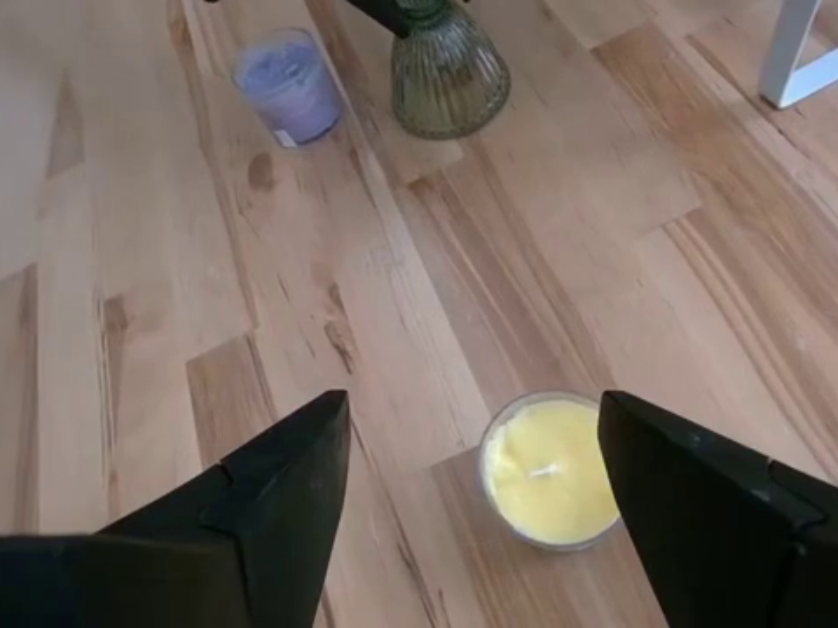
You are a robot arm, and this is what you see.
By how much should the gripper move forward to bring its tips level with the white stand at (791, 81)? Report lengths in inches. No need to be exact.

About 8 inches

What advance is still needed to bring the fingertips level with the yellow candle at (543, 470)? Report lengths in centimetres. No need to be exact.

About 6 centimetres

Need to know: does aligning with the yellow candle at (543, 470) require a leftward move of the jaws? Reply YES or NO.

NO

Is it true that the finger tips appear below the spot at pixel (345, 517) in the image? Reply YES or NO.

NO

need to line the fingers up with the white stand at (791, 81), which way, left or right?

Right

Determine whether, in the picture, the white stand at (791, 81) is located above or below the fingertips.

Above

